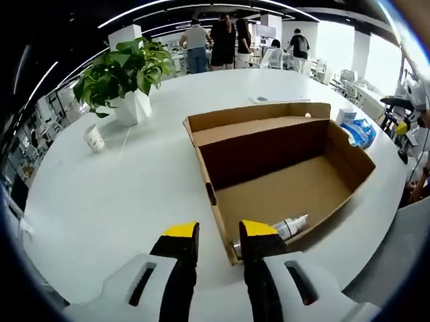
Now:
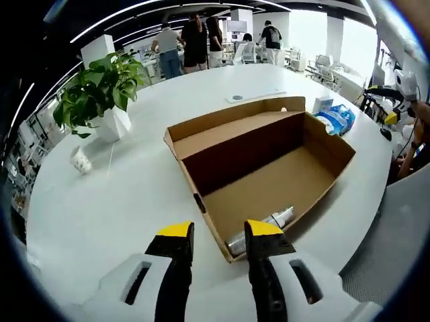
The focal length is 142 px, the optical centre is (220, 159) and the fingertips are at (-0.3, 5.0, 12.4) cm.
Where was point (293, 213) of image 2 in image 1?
[306, 222]
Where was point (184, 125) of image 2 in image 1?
[205, 116]
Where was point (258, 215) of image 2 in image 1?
[271, 219]
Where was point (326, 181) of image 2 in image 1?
[343, 194]
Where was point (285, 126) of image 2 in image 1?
[308, 131]
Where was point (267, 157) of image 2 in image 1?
[286, 160]
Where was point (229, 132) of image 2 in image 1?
[250, 128]
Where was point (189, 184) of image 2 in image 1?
[203, 173]
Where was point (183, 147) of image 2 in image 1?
[202, 137]
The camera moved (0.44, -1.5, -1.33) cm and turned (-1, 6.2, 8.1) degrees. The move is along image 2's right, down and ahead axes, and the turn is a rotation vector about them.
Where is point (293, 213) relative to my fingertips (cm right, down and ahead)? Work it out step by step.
Same point in image 1: (306, 222)
Lens distortion: too large to triangulate
Estimated depth ≈ 21.3 cm
Right of the camera ≈ 12.8 cm
Down from the camera ≈ 9.5 cm
From the fingertips = (right, down, depth) - fingertips = (12.8, 9.5, 21.3) - (-0.3, 5.0, 12.4) = (13.1, 4.5, 8.9) cm
Between the fingers? no
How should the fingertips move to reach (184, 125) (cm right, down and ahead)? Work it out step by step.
Same point in image 1: (205, 116)
Lens distortion: small
With the camera's turn undone = (205, 116) rotated by (1, -6.2, -8.1) degrees = (183, 116)
Shift in y = 116 - 125 = -9 px, too small to triangulate
Estimated depth ≈ 33.3 cm
Right of the camera ≈ -8.8 cm
Down from the camera ≈ -8.5 cm
From the fingertips = (right, down, depth) - fingertips = (-8.8, -8.5, 33.3) - (-0.3, 5.0, 12.4) = (-8.5, -13.5, 20.9) cm
Between the fingers? no
